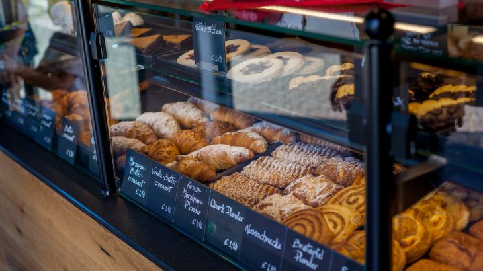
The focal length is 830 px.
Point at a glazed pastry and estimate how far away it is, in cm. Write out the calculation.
Pixel: (275, 171)
Edge pixels: (242, 170), (311, 172)
Size in pixels = √((311 − 242)² + (172 − 170)²) = 69 px
True size ≈ 12.5 cm
Distance from the camera = focal length × true size / size in pixels = 830 × 12.5 / 69 = 150.4 cm
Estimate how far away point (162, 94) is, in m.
1.754
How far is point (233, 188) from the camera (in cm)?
146.8
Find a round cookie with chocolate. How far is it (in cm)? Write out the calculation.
Pixel: (256, 70)
Edge pixels: (226, 75), (282, 65)
Size in pixels = √((282 − 226)² + (75 − 65)²) = 57 px
True size ≈ 9.7 cm
Distance from the camera = focal length × true size / size in pixels = 830 × 9.7 / 57 = 141.2 cm
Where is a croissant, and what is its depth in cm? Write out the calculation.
Pixel: (222, 155)
Edge pixels: (188, 154), (253, 155)
Size in pixels = √((253 − 188)² + (155 − 154)²) = 65 px
True size ≈ 12.2 cm
Distance from the camera = focal length × true size / size in pixels = 830 × 12.2 / 65 = 155.8 cm
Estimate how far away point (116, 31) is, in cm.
161.5
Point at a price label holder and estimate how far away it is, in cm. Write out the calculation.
Pixel: (225, 224)
Edge pixels: (220, 193), (232, 257)
Size in pixels = √((232 − 220)² + (257 − 193)²) = 65 px
True size ≈ 10.6 cm
Distance from the camera = focal length × true size / size in pixels = 830 × 10.6 / 65 = 135.4 cm
